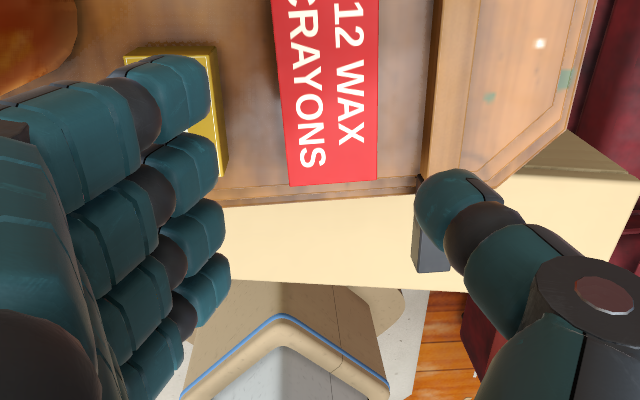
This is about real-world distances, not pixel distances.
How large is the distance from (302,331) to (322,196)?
0.527 metres

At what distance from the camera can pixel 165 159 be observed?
0.469 feet

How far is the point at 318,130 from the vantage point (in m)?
0.276

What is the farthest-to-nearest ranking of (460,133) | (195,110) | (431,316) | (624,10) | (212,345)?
(431,316) → (212,345) → (624,10) → (460,133) → (195,110)

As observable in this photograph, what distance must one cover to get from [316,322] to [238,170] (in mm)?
622

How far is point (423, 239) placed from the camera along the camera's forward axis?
33.6 centimetres

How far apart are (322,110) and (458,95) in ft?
0.302

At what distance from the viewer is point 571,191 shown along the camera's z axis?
496 mm

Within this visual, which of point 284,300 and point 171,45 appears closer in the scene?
point 171,45

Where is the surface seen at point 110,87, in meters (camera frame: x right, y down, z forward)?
(-0.054, -0.029, 0.112)

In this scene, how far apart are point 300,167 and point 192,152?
140mm

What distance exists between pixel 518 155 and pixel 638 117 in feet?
1.769

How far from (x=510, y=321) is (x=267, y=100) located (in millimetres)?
224

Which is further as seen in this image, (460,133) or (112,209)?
(460,133)

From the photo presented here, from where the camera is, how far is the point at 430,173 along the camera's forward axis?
31.3cm

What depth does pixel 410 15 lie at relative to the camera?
279mm

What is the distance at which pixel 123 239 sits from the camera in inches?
4.78

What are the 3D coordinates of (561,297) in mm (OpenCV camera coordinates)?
(60, 24, 108)

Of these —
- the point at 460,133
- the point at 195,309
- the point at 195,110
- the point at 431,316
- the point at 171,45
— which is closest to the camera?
the point at 195,110

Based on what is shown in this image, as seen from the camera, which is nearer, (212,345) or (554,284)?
(554,284)

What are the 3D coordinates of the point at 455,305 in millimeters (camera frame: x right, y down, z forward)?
(451, 351, 1445)

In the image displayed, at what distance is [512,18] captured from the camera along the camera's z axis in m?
0.284

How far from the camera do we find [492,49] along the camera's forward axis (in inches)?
11.51
